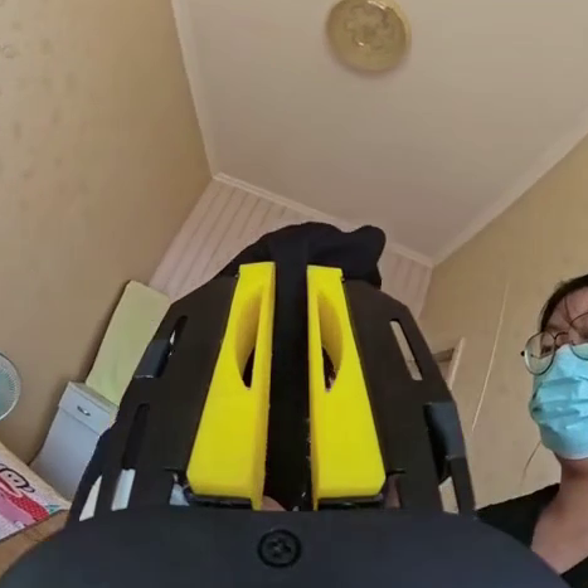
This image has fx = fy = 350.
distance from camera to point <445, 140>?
7.4 feet
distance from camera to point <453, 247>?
10.8 feet
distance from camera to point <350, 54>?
6.3 feet
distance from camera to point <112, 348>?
9.1 feet
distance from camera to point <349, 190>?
10.6 feet
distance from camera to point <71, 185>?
6.2 feet
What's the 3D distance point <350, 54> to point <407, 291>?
7.7 feet
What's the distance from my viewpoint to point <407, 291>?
11.6 feet
